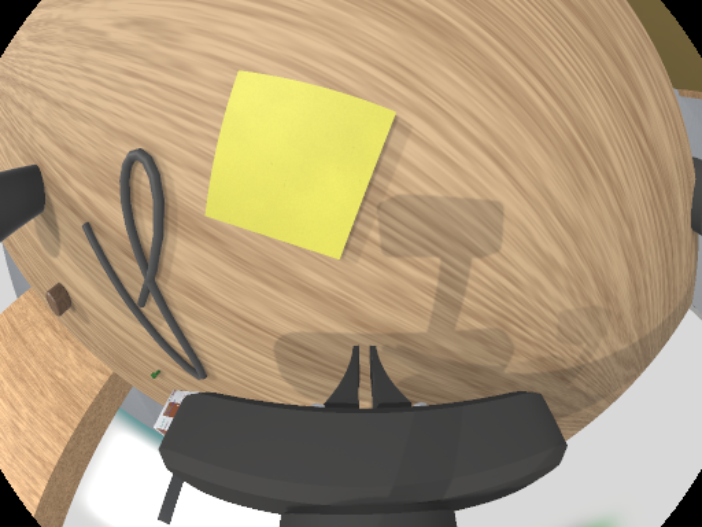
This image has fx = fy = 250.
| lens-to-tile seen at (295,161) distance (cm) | 9.2 |
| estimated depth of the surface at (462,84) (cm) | 8.0 |
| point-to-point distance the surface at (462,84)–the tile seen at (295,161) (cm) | 7.7 |
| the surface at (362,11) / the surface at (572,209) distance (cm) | 14.3 |
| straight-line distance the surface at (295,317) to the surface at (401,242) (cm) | 6.9 |
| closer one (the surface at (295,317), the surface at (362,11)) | surface at (362,11) |
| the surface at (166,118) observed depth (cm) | 8.4 |
